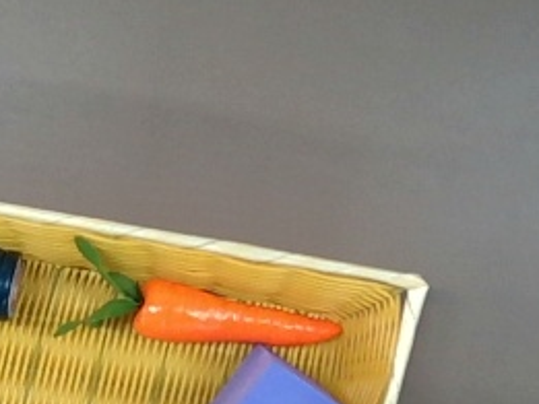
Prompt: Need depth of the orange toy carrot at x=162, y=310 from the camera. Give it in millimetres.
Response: ~527 millimeters

